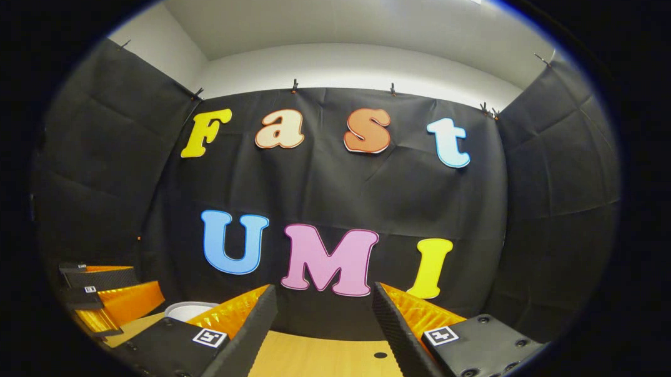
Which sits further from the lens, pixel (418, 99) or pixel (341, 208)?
pixel (418, 99)
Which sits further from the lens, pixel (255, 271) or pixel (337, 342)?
pixel (255, 271)
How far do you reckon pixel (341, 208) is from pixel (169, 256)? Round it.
46 in
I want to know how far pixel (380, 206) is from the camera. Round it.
37 in
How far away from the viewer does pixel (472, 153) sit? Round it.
39 in
